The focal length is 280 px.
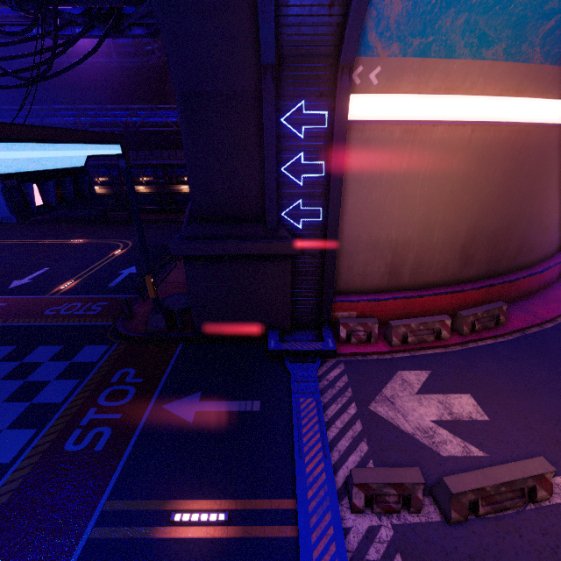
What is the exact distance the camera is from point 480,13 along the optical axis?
723 centimetres

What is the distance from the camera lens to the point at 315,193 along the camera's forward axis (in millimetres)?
9445

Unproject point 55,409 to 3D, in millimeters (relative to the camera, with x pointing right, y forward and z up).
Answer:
(-6694, 8352, -3850)

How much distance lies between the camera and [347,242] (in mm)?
10891

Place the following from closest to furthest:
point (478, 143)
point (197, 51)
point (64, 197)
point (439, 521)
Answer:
point (439, 521) → point (64, 197) → point (197, 51) → point (478, 143)

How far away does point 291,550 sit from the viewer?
5410 mm

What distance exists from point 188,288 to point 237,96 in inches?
257

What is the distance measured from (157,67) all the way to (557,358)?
58.0 m

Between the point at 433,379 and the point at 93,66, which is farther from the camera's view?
the point at 93,66

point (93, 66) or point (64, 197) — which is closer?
point (64, 197)

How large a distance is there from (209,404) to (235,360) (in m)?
1.99

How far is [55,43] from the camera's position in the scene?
8656mm

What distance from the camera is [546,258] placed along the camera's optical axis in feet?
50.2

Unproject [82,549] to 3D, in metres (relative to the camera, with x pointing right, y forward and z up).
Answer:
(-3.83, 5.44, -5.21)

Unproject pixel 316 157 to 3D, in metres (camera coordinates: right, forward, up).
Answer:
(1.14, 8.98, 3.94)

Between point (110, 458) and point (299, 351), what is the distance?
6128mm

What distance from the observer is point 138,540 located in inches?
219

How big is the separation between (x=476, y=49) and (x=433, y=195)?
4.21 meters

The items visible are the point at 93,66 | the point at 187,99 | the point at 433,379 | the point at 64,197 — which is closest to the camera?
the point at 64,197

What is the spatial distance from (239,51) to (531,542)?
1294cm

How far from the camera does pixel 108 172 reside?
31.1 meters

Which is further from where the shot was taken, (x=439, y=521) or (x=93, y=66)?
(x=93, y=66)

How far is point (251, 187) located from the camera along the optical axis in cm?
940
